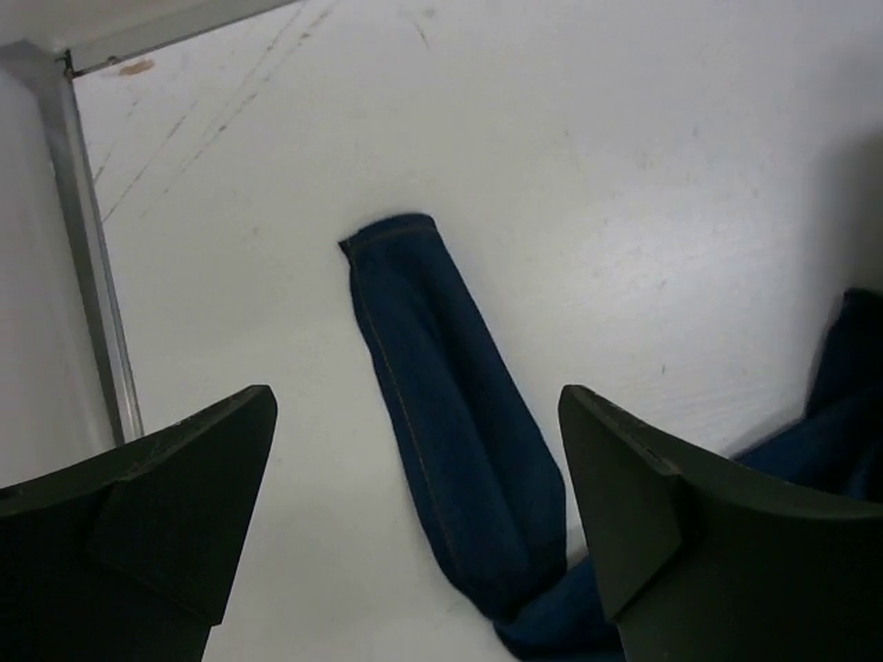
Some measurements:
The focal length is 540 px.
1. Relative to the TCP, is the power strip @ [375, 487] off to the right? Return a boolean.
can't see any power strip
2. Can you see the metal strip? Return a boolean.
true
